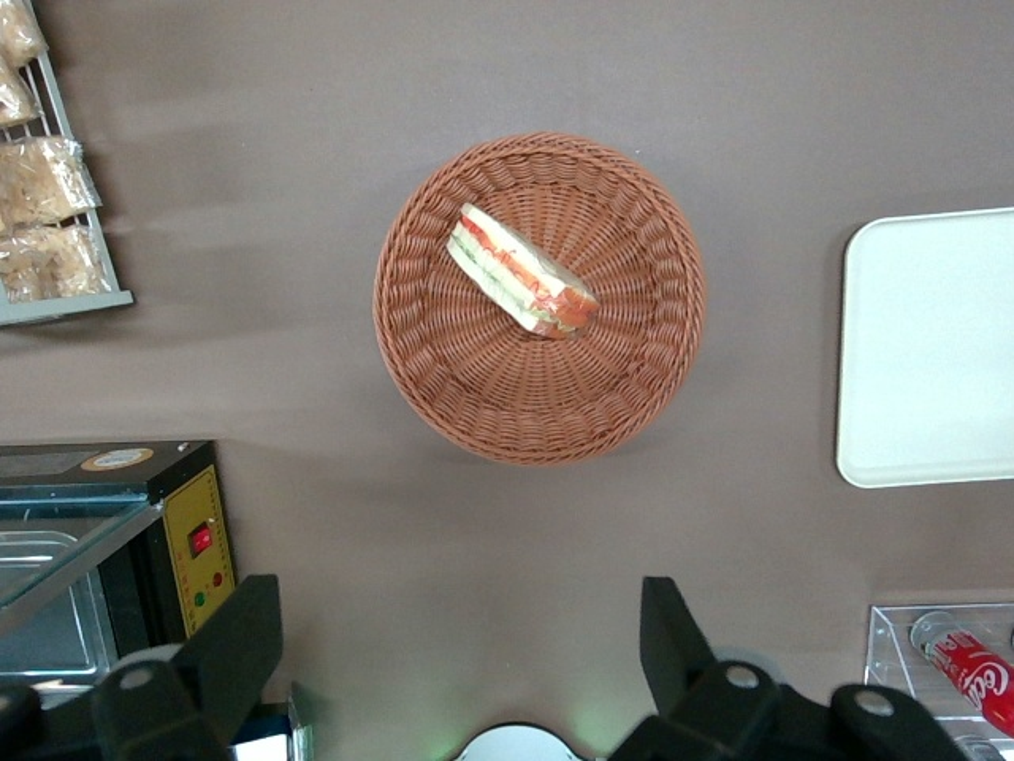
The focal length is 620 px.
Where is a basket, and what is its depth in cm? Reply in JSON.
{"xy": [512, 395], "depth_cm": 60.4}
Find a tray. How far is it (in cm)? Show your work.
Location: (927, 325)
Endpoints: (925, 216), (925, 482)
Size in the image = 482 - 216 = 266 px
Physical size ≈ 26.3 cm
Distance = focal length · physical size / size in the image = 620 · 26.3 / 266 = 61.3 cm
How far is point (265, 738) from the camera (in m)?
0.667
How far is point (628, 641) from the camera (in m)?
0.681
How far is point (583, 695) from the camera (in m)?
0.700
